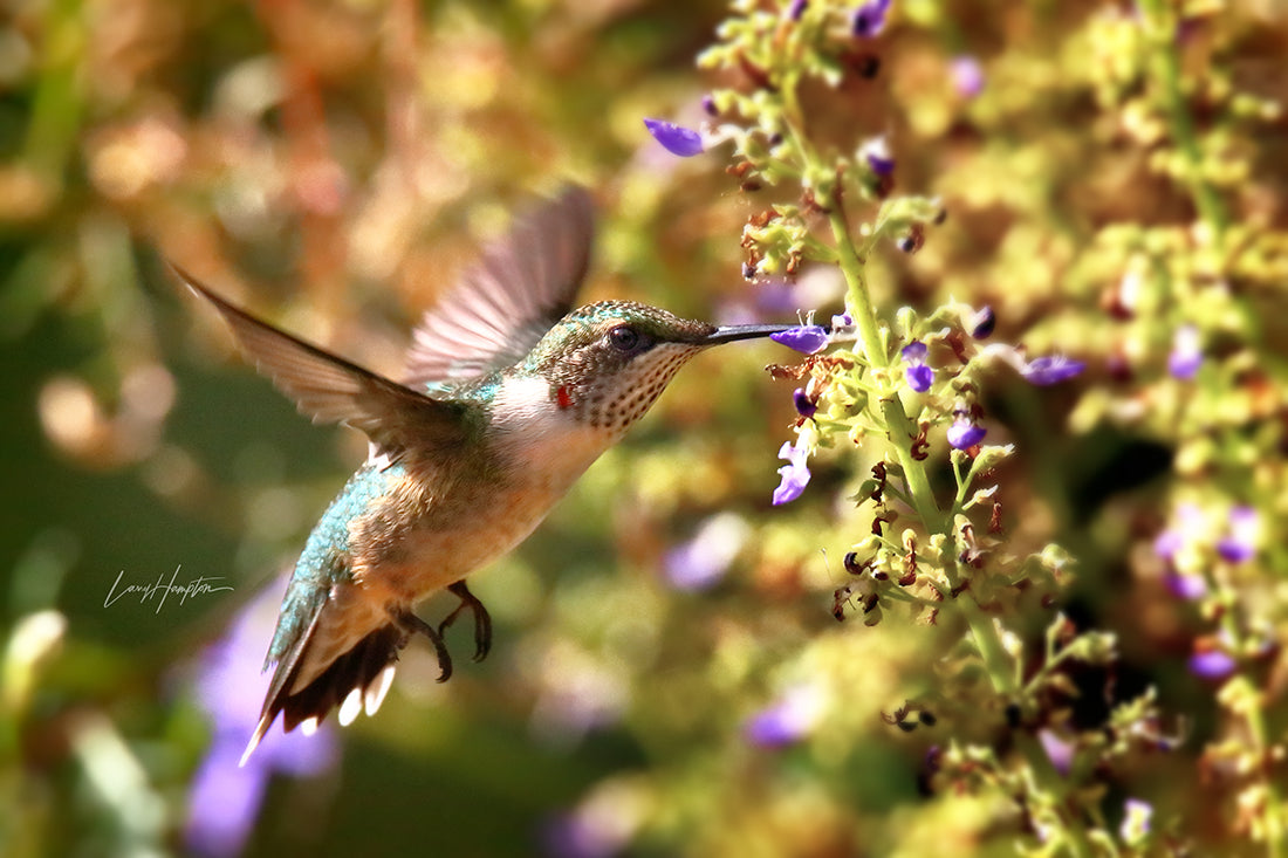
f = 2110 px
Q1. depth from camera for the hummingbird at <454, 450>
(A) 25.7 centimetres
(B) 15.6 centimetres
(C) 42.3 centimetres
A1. A

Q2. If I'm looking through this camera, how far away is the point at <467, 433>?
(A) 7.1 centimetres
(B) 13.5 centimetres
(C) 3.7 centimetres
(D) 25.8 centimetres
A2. D

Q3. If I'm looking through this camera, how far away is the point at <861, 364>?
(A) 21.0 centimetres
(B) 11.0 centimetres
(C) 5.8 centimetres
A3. A

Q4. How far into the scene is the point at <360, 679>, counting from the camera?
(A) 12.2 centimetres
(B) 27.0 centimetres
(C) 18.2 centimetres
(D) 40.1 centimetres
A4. B

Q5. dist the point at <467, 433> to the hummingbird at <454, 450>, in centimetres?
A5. 0.3 centimetres.

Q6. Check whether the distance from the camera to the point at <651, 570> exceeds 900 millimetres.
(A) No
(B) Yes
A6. A

